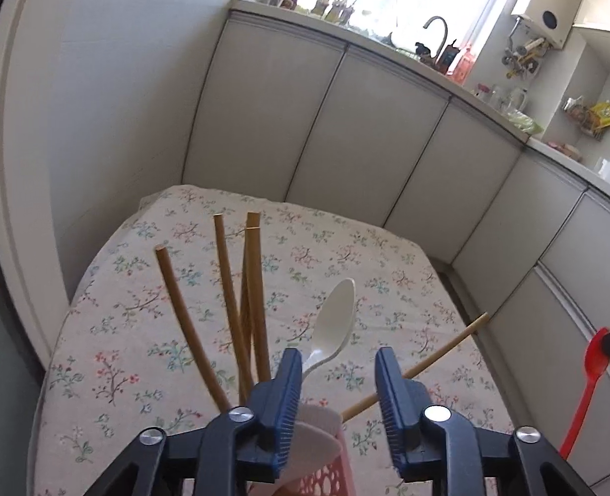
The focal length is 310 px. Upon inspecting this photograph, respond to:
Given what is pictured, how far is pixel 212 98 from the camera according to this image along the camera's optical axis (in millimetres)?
921

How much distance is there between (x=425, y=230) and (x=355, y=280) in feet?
2.692

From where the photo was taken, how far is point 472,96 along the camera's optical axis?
0.883 meters

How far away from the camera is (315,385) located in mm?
321

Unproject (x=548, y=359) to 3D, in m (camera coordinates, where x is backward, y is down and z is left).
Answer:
(-0.675, 0.331, -0.745)

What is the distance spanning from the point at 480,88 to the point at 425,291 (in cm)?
139.9

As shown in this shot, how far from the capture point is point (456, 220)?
1189mm

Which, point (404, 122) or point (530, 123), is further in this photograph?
point (530, 123)

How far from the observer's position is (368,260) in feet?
1.909

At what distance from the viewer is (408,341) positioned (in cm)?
43.5

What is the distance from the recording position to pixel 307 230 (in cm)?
59.6

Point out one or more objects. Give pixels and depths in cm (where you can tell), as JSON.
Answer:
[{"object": "floral tablecloth", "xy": [140, 326], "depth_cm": 30.3}, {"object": "pink perforated basket", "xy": [323, 485]}, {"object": "white spoon", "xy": [333, 321], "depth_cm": 18.2}]

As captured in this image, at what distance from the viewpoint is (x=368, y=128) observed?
0.989m

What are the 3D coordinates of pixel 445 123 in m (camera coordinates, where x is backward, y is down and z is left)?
(-0.964, -0.467, -0.495)

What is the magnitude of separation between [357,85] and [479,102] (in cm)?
45.4

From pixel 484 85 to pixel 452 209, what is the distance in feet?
2.749

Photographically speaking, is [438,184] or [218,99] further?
[438,184]

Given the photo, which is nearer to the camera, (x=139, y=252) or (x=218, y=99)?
(x=139, y=252)
